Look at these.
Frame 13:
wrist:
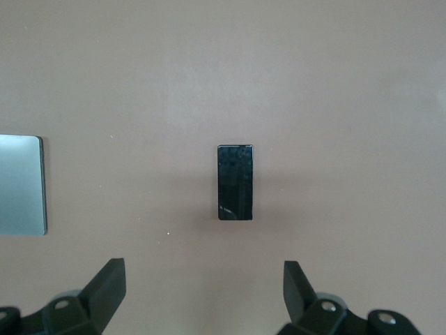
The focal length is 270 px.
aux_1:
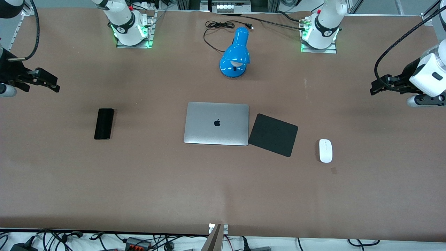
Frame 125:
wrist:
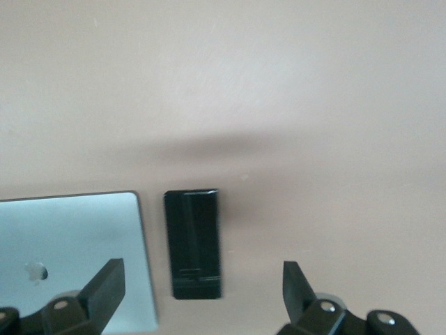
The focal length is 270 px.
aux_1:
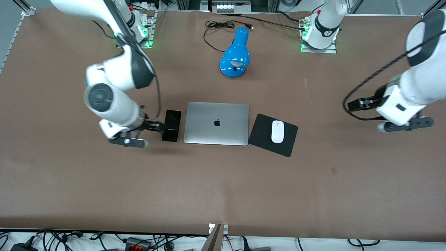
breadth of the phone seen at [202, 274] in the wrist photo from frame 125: 6.8 centimeters.
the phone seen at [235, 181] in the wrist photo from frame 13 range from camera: 55.4 centimeters.
